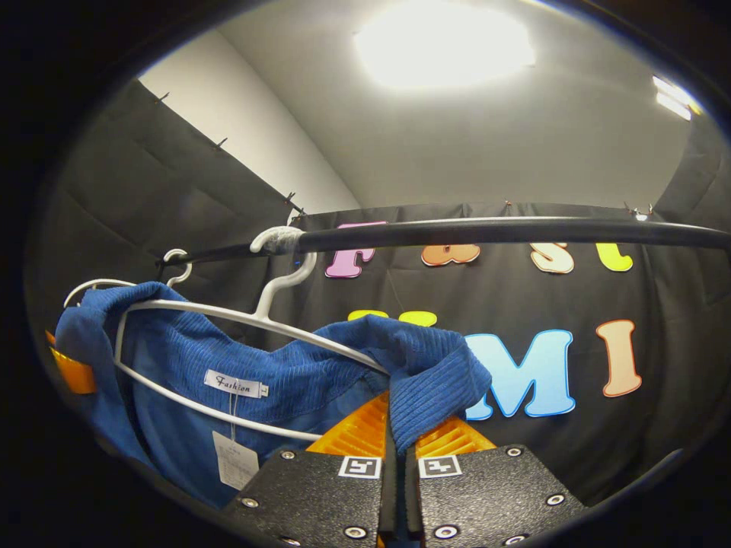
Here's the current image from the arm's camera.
Say the depth of the spot at <225, 428>. Tell me briefly.
=> The camera is 0.12 m from the spot at <225, 428>.
Between the spot at <505, 345> and the spot at <394, 175>, which is at greater depth? Tell me briefly.
=> Probably the spot at <394, 175>.
What's the range from the camera to the spot at <484, 199>? Tell me briefly.
=> It's 2.15 m away.
Work out which of the spot at <452, 364> and the spot at <576, 153> is closer to the camera. Tell me briefly.
=> The spot at <452, 364>, by the look of it.
